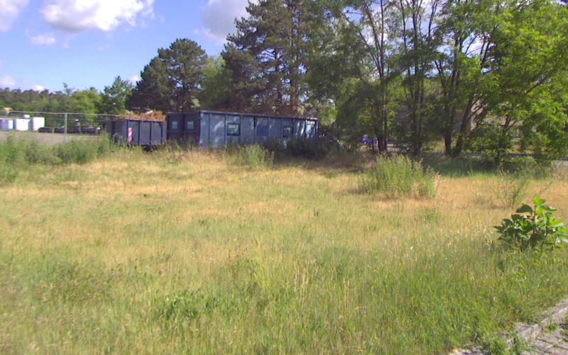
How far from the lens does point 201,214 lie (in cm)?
862

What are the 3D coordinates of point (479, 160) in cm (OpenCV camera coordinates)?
(663, -56, 1683)

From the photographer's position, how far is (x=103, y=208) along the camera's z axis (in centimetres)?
813

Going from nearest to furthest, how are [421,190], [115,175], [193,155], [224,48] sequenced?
[421,190]
[115,175]
[193,155]
[224,48]

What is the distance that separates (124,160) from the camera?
1541 centimetres

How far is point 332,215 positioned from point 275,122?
13.4m

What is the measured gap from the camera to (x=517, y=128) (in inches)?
643

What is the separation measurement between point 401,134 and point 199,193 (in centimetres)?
1002

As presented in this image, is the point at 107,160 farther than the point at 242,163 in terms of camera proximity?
No

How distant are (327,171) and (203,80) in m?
60.6

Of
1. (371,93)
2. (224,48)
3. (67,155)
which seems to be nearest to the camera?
(67,155)

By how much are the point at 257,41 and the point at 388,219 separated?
176ft

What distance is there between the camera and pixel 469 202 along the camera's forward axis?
33.2 feet

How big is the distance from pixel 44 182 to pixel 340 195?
694 cm

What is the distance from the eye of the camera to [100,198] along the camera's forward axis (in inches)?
375

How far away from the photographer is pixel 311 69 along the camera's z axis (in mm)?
22087

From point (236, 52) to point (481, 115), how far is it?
4183cm

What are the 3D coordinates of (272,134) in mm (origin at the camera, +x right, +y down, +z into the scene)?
(-485, -1749, 21168)

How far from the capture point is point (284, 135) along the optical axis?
71.1 feet

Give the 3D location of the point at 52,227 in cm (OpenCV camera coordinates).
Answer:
(-331, 68, 723)

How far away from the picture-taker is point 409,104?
751 inches

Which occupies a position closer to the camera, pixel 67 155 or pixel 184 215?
pixel 184 215

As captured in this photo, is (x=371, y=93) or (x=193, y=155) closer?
(x=193, y=155)
